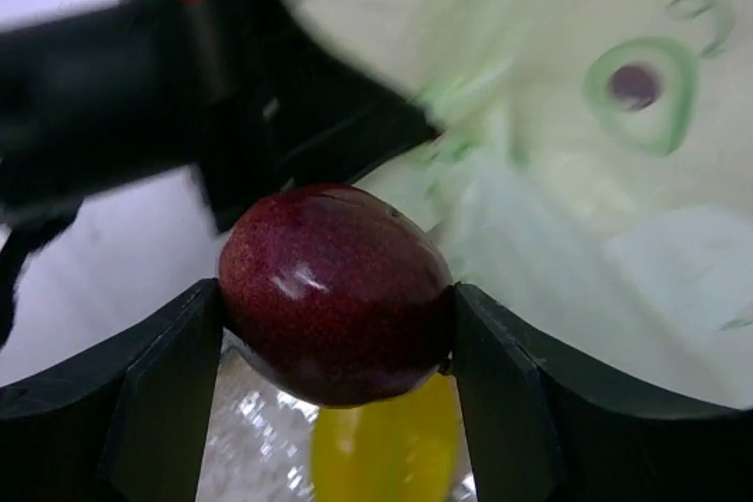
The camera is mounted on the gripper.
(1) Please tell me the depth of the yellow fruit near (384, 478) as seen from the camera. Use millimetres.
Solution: That's 224 mm.
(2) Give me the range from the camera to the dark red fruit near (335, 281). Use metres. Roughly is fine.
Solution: That's 0.12 m.
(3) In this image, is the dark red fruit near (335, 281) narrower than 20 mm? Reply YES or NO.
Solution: NO
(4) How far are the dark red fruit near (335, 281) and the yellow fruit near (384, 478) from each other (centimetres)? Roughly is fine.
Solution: About 14 cm.
